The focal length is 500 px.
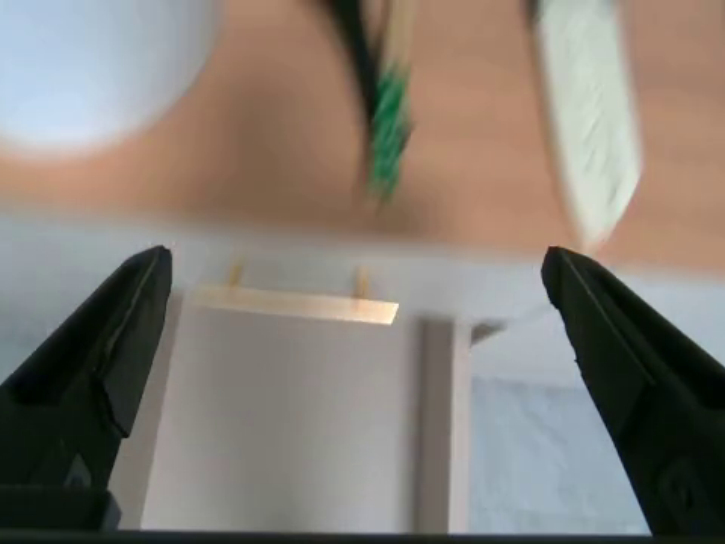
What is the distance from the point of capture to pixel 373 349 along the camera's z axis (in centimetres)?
66.2

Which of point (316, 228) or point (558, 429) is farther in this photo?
point (558, 429)

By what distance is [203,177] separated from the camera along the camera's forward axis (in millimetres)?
266

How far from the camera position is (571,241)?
28.6cm

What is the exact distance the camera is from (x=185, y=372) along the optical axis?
23.96 inches

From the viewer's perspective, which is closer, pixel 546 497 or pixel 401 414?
pixel 401 414

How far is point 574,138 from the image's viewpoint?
30.2 centimetres

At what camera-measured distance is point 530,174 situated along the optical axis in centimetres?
29.9

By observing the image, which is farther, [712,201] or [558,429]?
[558,429]

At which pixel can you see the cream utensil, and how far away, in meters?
[586, 105], 0.312 meters

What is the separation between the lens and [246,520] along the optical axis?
0.58m

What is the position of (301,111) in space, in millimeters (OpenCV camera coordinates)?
(-37, -95, 289)

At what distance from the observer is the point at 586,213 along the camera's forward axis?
288mm

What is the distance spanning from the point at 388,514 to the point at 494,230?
454 millimetres

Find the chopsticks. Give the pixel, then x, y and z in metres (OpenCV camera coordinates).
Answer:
(382,123), at (0.011, -0.083, 0.278)

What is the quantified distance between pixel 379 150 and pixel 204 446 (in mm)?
474

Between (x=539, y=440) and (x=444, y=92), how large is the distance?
894 mm

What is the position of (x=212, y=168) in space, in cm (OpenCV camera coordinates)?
(-8.4, -5.7, 26.8)

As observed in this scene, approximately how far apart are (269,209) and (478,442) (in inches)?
34.32
